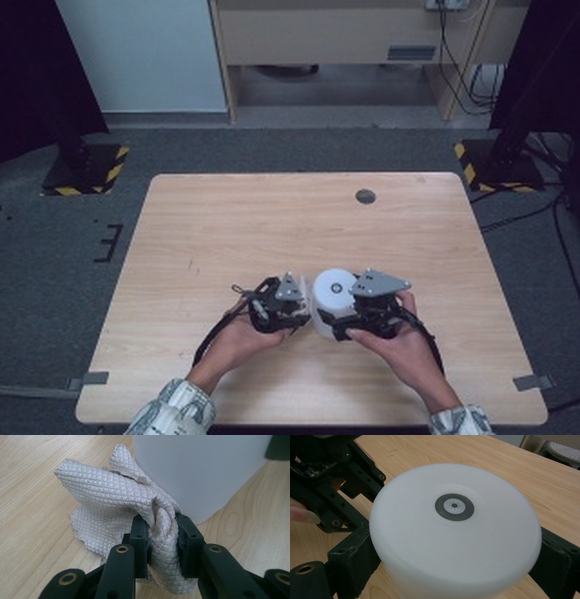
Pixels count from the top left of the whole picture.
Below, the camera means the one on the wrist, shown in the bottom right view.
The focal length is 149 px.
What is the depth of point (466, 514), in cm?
6.6
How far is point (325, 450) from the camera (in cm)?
10.6
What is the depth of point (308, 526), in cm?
20.7
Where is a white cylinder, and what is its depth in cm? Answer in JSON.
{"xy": [454, 534], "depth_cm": 6.0}
